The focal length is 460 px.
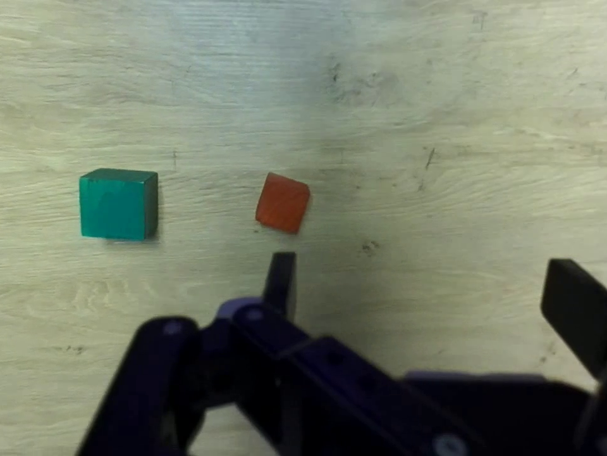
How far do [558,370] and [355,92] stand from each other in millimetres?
374

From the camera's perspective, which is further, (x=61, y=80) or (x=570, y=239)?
(x=570, y=239)

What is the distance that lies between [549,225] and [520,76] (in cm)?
15.1

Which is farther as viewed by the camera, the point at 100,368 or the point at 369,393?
the point at 100,368

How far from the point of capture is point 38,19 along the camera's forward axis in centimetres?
38.7

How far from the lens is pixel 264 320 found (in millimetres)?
115

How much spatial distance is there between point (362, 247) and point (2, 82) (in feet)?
1.12

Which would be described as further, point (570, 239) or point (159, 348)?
point (570, 239)

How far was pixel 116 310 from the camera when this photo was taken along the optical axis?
0.45 metres

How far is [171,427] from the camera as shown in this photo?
0.284 ft

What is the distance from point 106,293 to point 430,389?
414mm

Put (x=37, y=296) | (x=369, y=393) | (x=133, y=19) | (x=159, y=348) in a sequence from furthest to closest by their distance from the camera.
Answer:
(x=37, y=296), (x=133, y=19), (x=159, y=348), (x=369, y=393)

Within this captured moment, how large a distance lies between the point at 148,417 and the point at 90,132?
380mm

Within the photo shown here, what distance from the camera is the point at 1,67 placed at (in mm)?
393

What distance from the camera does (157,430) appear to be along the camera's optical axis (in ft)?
0.27

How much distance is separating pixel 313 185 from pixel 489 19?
21.7 centimetres

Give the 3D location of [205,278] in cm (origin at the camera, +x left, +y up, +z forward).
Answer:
(9.4, -4.9, 45.1)

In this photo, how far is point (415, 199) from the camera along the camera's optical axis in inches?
17.59

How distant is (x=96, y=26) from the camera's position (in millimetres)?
391

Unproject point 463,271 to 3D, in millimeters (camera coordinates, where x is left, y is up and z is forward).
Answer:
(-164, -45, 469)

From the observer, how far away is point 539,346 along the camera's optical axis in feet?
1.62

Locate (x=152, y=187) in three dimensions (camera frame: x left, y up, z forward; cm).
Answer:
(13.1, 3.5, 40.8)

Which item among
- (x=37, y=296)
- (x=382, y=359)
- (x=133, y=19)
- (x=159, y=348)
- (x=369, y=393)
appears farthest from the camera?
(x=382, y=359)
